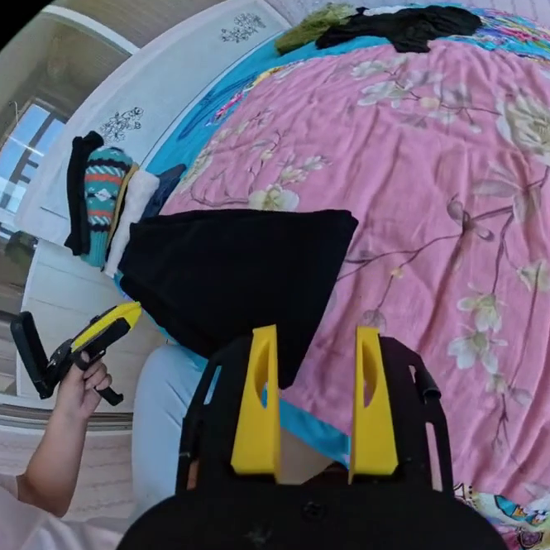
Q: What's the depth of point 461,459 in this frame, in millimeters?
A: 105 millimeters
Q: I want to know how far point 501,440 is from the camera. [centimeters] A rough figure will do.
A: 9 centimeters
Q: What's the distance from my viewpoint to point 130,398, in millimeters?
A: 1376 millimeters
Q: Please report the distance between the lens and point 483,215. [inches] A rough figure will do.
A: 7 inches
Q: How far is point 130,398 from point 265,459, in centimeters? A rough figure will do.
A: 189 centimeters
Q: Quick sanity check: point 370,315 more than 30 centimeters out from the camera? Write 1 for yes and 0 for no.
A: 0
